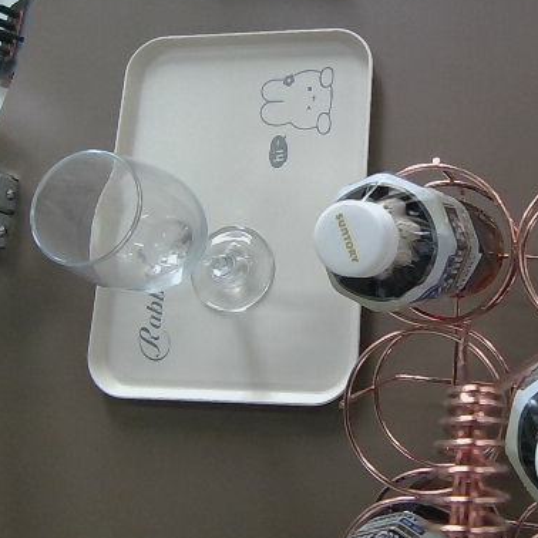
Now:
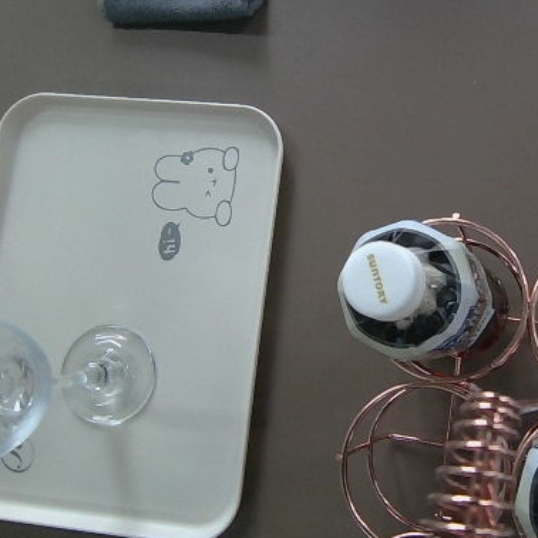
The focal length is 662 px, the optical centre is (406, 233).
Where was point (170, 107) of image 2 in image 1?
[271, 39]
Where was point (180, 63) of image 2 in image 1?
[277, 3]
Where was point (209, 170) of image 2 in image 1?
[309, 88]
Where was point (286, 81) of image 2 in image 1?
[371, 9]
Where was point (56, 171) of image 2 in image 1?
[176, 102]
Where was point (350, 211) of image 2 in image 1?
[436, 111]
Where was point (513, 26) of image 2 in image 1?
out of view
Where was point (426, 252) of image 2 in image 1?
moved
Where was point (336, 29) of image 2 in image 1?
out of view
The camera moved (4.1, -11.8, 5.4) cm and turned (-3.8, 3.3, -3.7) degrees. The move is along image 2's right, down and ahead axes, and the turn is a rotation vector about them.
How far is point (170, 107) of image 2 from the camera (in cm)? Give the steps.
Same point in image 1: (271, 39)
Lens distortion: small
Corrected for the turn = (271, 39) rotated by (3.8, -3.3, 3.7) degrees = (242, -23)
Disparity in y = -23 - 107 = -130 px
Pixels from centre = -23 - 233 = -256 px
Depth = (focal length · move down - pixels from centre · move ahead) / disparity = (662 · (-11.8) - (-256) · 5.4) / (-130) = (-7811.6 - (-1382.4)) / (-130) = -6429.2 / (-130) = 49.5 cm
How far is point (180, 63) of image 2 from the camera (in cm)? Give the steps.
Same point in image 1: (277, 3)
Lens distortion: small
Corrected for the turn = (277, 3) rotated by (3.8, -3.3, 3.7) degrees = (250, -60)
Disparity in y = -60 - 63 = -123 px
Pixels from centre = -60 - 233 = -293 px
Depth = (focal length · move down - pixels from centre · move ahead) / disparity = (662 · (-11.8) - (-293) · 5.4) / (-123) = (-7811.6 - (-1582.2)) / (-123) = -6229.4 / (-123) = 50.6 cm
